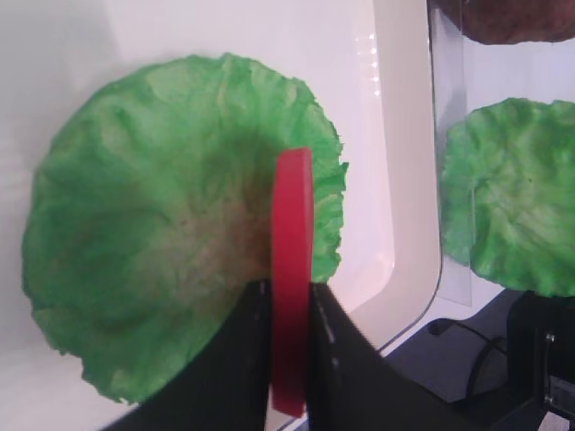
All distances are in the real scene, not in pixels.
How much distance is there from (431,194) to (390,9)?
9.6 centimetres

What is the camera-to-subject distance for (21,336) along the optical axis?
14.4 centimetres

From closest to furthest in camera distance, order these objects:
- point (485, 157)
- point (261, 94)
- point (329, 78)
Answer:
point (261, 94) < point (329, 78) < point (485, 157)

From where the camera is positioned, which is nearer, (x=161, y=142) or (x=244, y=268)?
(x=161, y=142)

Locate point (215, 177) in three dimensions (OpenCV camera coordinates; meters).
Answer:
(-0.025, -0.013, 0.154)

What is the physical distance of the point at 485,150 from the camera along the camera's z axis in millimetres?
268

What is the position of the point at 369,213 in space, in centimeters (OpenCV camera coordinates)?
(4.5, -0.1, 24.9)

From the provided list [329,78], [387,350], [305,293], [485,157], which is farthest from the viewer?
[485,157]

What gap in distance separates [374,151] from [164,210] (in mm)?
132

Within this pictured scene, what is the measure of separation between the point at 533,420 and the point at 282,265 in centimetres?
47.1

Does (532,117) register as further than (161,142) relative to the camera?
Yes

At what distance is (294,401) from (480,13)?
0.643 ft

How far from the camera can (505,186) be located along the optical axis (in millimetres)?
269

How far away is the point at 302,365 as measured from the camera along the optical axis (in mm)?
103

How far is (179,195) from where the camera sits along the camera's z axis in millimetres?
147

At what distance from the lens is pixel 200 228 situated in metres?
0.154

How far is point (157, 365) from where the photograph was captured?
15.5 cm

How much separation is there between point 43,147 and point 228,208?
0.060 m

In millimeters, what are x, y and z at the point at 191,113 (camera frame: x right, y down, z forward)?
(-31, -33, 143)

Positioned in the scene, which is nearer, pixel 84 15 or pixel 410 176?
pixel 84 15

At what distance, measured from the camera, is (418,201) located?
250mm

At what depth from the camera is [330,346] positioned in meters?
0.086

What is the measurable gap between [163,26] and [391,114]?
129 mm
